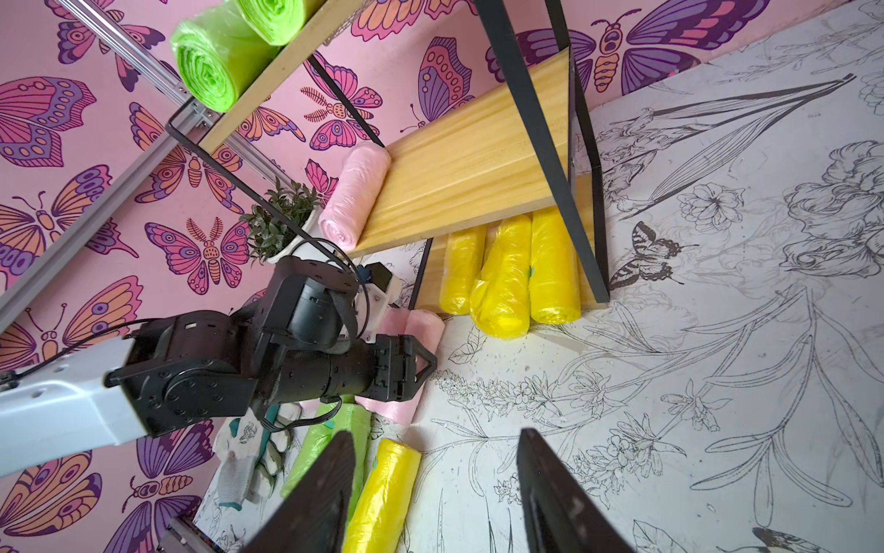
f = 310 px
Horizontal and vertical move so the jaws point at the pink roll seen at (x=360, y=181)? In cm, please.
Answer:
left by 9.2 centimeters and up by 1.1 centimeters
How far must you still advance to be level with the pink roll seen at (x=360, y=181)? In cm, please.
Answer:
32.0 centimeters
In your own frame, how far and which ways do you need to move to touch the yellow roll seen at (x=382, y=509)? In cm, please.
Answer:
left by 5.7 centimeters, down by 27.1 centimeters and forward by 12.7 centimeters
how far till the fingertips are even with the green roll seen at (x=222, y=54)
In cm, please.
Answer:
19.7 centimeters
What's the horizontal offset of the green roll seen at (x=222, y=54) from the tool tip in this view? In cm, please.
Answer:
left by 15.3 centimeters
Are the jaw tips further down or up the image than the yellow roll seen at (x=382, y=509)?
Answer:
up
